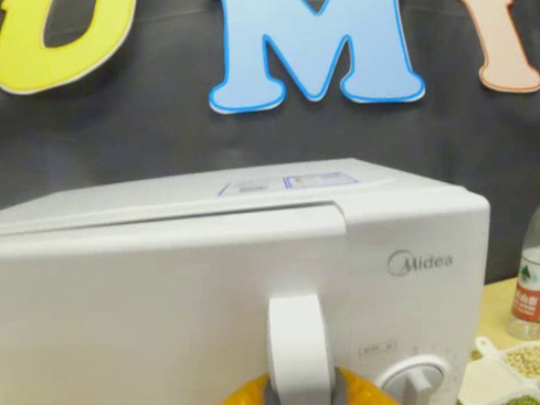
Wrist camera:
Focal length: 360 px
Question: Depth reading at point (x=416, y=194)? Tell me briefly.
Answer: About 6 inches from the camera.

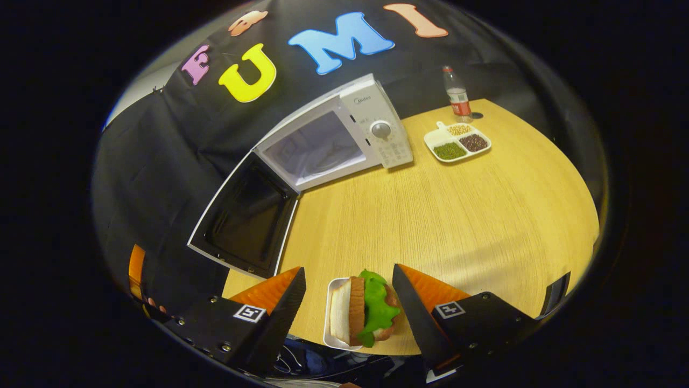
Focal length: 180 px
Question: Depth reading at point (x=243, y=170)? Tell me briefly.
Answer: About 16 inches from the camera.

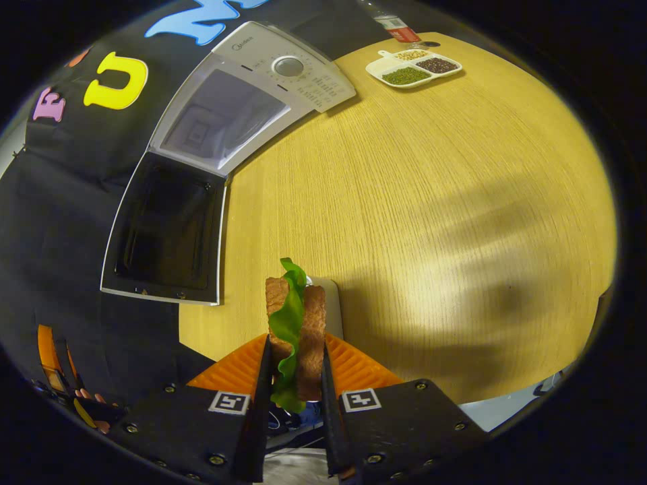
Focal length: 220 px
Question: Depth reading at point (x=396, y=124)? Tell me briefly.
Answer: About 10 inches from the camera.

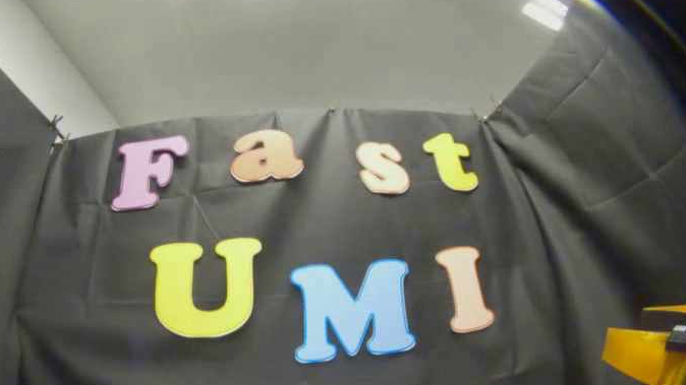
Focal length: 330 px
Question: Depth reading at point (x=89, y=31)? Tell me briefly.
Answer: About 65 inches from the camera.

